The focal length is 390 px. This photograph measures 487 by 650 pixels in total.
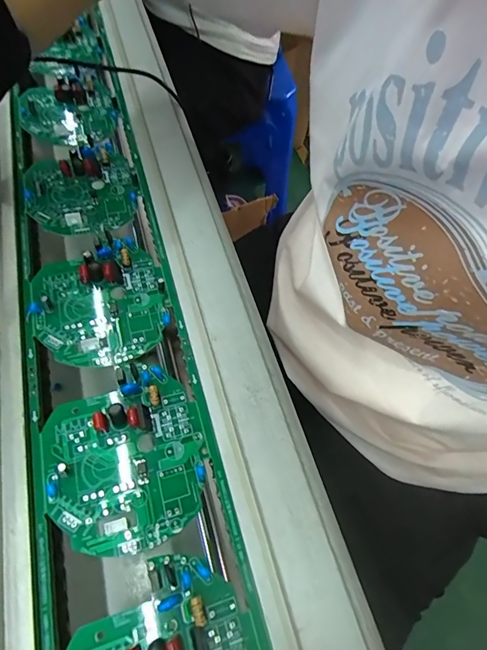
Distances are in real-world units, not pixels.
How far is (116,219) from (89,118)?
0.399 ft

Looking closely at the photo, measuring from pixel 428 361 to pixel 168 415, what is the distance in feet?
0.550

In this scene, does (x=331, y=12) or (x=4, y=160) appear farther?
(x=4, y=160)

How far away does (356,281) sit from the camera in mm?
255

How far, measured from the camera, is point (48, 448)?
8.27 inches

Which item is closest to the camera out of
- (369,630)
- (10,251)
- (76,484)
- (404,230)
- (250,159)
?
(369,630)

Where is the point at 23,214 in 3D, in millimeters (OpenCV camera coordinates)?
(-159, -80, 285)

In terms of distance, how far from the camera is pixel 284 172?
108.6 cm

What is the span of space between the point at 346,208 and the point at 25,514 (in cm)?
25.2

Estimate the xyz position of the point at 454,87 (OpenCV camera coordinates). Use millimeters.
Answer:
(97, -109, 182)

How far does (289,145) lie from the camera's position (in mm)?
1028

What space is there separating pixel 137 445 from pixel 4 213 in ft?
0.612

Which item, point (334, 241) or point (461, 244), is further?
point (334, 241)

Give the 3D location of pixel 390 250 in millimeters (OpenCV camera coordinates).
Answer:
(88, -45, 236)

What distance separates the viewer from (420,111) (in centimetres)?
19.1

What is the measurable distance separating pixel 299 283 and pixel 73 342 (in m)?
0.171

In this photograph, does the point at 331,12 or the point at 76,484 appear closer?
the point at 76,484

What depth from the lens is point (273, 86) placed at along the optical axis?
87.8cm

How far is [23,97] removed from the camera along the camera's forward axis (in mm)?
328

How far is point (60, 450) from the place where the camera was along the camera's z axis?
21.0 centimetres

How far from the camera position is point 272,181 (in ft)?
3.601

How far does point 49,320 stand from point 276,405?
150 millimetres

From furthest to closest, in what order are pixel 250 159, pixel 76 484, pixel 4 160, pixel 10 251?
pixel 250 159 > pixel 4 160 > pixel 10 251 > pixel 76 484
